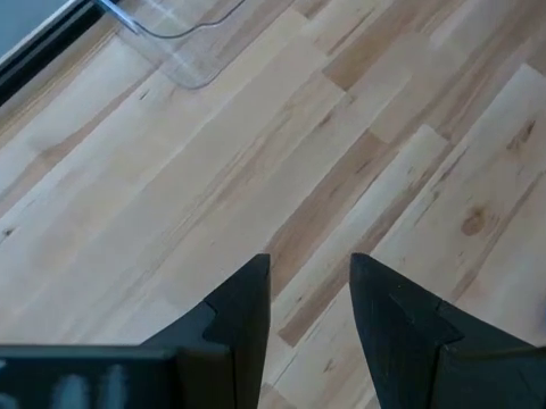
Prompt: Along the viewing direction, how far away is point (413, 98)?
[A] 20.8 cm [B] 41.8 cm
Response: B

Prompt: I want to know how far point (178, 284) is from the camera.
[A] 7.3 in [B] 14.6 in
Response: B

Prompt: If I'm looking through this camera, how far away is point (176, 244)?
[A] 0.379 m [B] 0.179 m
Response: A

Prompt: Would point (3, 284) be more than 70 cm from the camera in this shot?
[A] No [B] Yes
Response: A

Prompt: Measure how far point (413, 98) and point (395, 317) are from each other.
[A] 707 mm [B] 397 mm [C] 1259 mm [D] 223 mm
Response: B

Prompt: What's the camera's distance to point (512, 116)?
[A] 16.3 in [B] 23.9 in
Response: A

